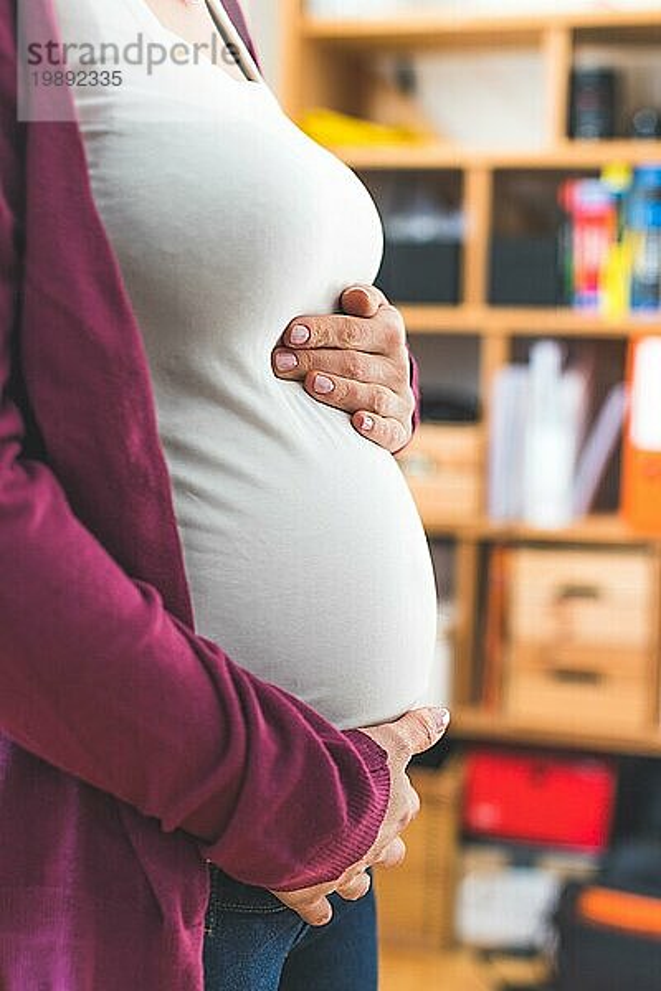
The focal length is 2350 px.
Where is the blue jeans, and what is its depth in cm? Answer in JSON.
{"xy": [286, 943], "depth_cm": 209.7}
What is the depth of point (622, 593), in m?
4.702
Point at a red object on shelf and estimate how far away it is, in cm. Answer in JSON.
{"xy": [539, 798], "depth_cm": 486.3}
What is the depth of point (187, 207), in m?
1.968
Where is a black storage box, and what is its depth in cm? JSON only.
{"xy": [420, 271], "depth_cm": 480.4}
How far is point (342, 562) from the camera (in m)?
2.085
